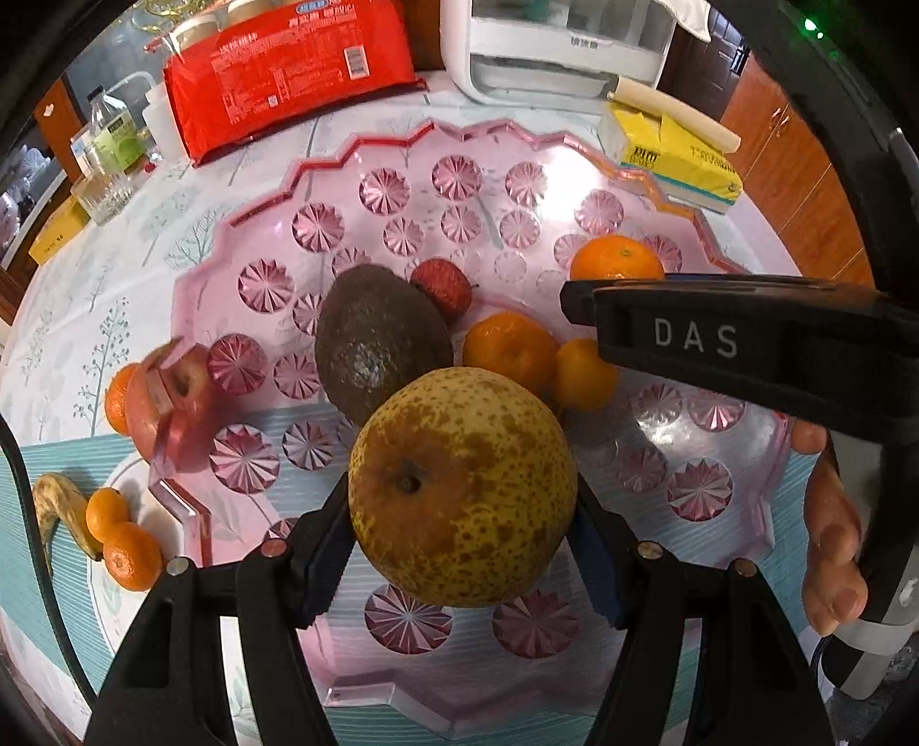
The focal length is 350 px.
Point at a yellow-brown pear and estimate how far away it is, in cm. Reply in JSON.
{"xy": [464, 475], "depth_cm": 7.8}
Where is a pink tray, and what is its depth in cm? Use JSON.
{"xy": [502, 200], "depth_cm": 18.5}
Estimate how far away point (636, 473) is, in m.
0.138
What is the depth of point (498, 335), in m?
0.144
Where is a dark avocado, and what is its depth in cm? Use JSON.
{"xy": [381, 333], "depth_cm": 12.6}
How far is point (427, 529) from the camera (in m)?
0.076
